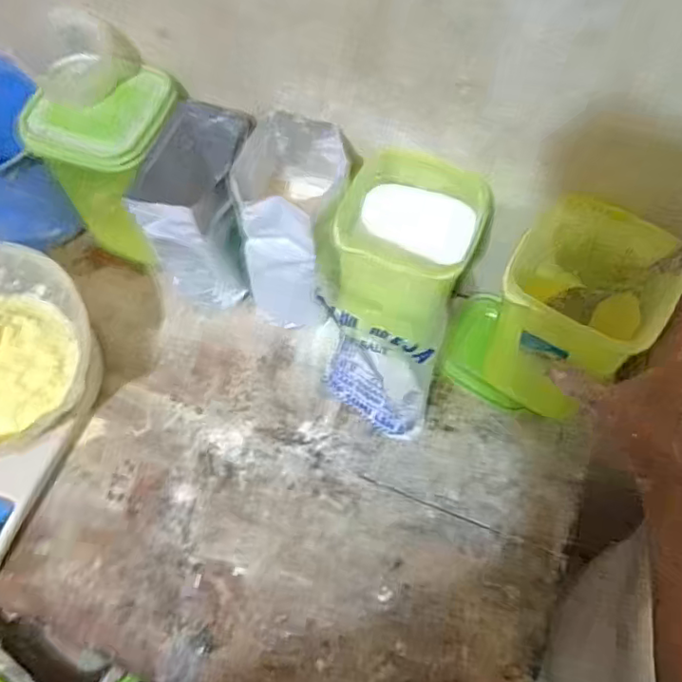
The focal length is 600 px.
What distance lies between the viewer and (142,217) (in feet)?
1.45

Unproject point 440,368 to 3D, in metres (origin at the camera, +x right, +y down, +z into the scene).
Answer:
(0.088, 0.024, 0.529)

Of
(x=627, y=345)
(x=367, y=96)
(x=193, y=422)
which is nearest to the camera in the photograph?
(x=627, y=345)

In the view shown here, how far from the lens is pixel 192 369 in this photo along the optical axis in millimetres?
523

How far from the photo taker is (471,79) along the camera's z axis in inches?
14.62

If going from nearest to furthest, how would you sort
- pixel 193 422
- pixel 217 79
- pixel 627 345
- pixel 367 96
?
pixel 627 345, pixel 367 96, pixel 217 79, pixel 193 422

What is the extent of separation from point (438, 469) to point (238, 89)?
0.34 meters

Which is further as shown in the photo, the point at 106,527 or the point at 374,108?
the point at 106,527

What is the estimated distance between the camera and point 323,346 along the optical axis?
53.8cm

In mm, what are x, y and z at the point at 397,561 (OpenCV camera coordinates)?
(44, 171, 462)

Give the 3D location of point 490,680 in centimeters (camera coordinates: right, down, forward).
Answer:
(10.6, 24.1, 42.3)

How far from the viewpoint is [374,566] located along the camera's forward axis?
459 millimetres

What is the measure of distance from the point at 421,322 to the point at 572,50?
21.6cm

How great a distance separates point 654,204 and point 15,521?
50.8 cm

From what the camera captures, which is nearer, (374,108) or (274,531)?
(374,108)

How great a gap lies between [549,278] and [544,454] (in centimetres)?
14.7

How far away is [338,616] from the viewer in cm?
44.3

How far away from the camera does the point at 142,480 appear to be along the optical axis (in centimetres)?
48.3

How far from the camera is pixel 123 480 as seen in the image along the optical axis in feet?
1.58

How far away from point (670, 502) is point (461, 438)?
0.537 ft

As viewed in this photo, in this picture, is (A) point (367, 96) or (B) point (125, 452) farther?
(B) point (125, 452)

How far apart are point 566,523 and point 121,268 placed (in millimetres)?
457

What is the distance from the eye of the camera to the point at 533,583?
1.493ft
